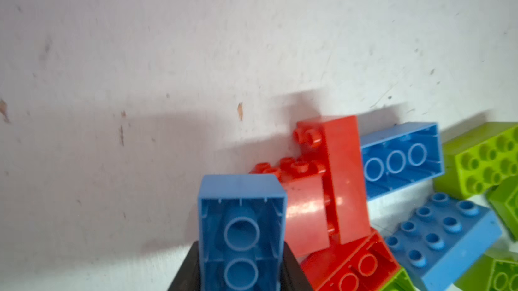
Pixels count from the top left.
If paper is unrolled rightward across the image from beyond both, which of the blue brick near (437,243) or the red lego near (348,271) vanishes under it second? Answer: The blue brick
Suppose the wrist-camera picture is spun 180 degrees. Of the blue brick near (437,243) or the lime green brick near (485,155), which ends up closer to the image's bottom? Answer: The lime green brick
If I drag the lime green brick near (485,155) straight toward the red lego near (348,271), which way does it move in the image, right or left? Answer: Left
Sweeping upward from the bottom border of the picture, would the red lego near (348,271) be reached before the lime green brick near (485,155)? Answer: Yes
